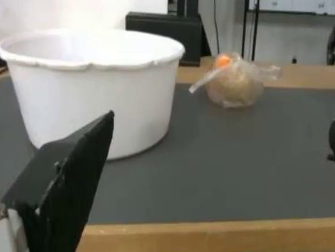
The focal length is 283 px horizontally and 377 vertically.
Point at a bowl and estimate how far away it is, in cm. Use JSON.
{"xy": [91, 87], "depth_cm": 28.5}
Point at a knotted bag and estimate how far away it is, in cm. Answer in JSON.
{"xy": [234, 80], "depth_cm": 47.6}
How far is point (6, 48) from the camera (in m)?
0.330
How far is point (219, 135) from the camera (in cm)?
41.0
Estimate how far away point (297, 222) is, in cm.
26.7
